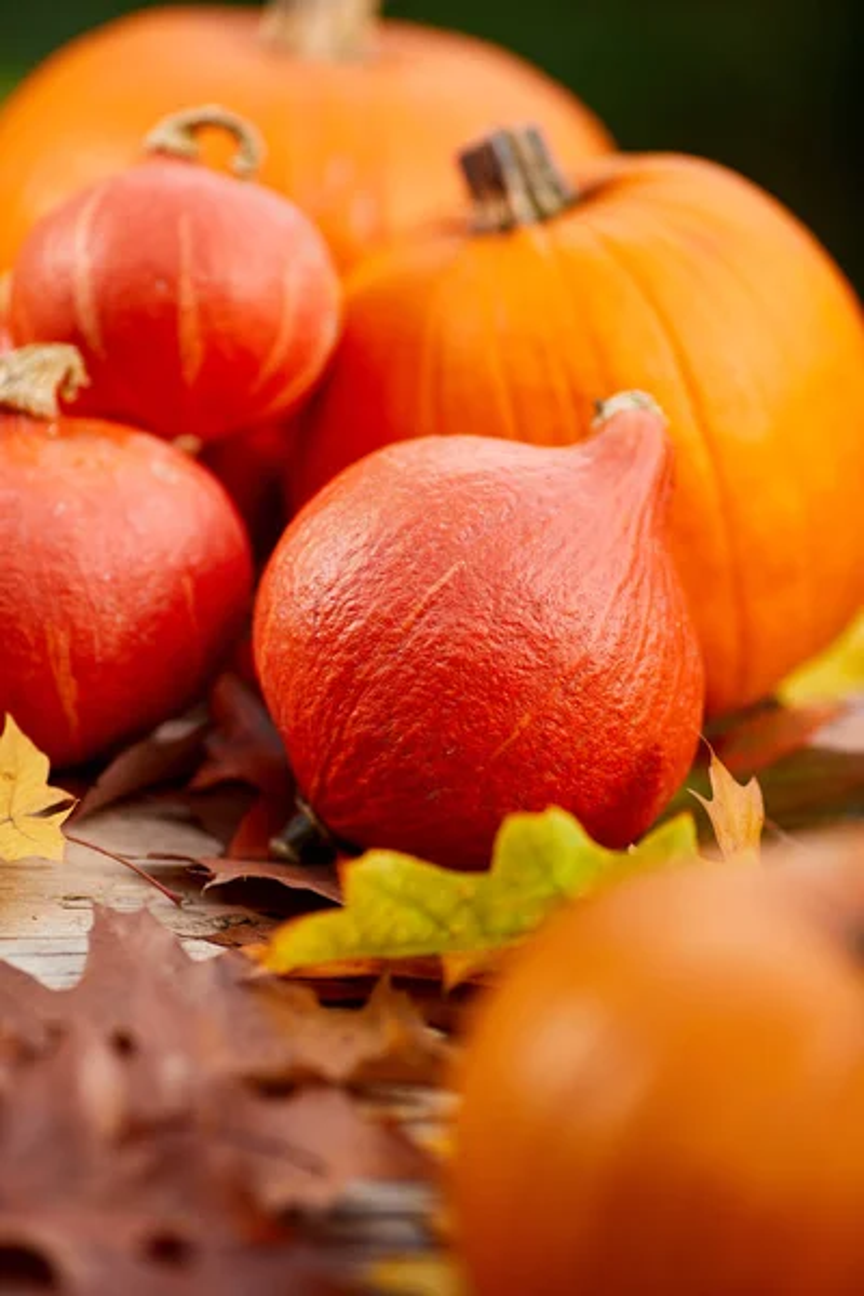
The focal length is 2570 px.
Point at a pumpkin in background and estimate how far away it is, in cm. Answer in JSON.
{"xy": [182, 290], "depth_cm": 105.6}
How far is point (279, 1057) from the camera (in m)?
0.79
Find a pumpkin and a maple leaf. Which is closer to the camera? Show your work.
Pumpkin: at (484, 642), depth ≈ 91.8 cm
Maple leaf: at (467, 901), depth ≈ 82.8 cm
Comparison: 82.8 < 91.8
Answer: maple leaf
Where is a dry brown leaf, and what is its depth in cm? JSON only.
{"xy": [275, 873], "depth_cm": 95.3}
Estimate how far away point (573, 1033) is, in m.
0.66
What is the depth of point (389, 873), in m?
0.82
